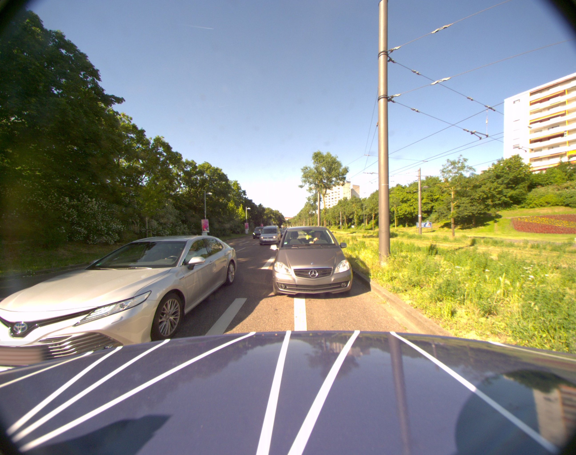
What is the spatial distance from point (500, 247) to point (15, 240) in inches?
1132

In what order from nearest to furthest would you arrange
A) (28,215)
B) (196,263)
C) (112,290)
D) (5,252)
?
(112,290)
(196,263)
(5,252)
(28,215)

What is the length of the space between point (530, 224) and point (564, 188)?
500 inches

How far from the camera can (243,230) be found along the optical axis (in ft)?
160

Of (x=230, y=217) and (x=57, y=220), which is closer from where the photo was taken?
(x=57, y=220)

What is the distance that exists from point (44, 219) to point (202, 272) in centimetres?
1538

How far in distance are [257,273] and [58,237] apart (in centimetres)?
1299

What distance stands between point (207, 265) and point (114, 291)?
1861 millimetres

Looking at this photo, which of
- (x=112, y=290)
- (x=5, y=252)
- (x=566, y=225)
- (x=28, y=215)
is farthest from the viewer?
(x=566, y=225)

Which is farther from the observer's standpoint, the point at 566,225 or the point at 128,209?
the point at 566,225

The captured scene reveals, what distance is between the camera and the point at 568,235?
23990mm

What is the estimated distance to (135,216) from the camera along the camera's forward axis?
19.5 metres

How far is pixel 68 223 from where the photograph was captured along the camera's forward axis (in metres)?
13.2

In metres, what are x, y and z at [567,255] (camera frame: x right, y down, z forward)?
(14.06, 1.29, 10.21)

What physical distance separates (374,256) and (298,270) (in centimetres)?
590

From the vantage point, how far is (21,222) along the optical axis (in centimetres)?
1138

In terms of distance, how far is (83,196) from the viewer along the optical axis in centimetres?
1535

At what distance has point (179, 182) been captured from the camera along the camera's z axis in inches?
1074

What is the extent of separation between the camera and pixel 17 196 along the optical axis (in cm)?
1127

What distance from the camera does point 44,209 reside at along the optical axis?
12227mm

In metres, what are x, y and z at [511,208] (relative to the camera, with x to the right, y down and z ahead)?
(39.47, -3.74, 35.84)

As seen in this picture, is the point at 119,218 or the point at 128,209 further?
the point at 128,209

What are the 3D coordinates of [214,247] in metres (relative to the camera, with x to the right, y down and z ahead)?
(-2.03, 0.47, 5.48)
